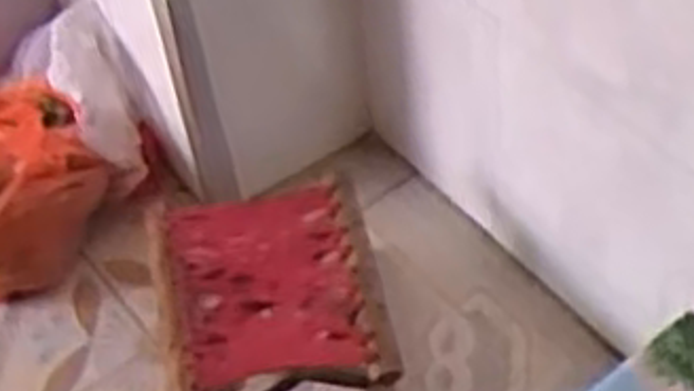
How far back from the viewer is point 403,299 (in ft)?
5.231

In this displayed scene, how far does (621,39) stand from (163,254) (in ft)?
1.740

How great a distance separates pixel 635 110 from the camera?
139.1 cm

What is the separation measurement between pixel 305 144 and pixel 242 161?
0.100 metres

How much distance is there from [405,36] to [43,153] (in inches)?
17.71

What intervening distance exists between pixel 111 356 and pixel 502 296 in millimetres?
448

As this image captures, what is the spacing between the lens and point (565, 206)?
58.67 inches

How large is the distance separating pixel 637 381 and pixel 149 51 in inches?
27.87

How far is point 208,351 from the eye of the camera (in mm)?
1431

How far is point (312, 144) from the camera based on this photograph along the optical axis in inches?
68.01

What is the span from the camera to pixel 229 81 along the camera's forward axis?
1675 millimetres

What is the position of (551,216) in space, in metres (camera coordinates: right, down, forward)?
(0.228, 0.024, 1.512)

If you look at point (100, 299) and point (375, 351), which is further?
point (100, 299)

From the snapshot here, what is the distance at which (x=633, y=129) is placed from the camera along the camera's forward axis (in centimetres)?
140.2

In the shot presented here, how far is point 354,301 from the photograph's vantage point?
4.696 feet

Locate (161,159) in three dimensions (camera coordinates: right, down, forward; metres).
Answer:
(-0.228, -0.046, 1.722)

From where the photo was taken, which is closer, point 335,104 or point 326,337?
point 326,337

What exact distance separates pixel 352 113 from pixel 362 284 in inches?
11.40

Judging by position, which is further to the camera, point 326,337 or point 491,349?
point 491,349

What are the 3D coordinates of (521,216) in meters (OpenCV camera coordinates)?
(0.201, 0.025, 1.561)

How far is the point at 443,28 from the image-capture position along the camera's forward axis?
145.8 centimetres
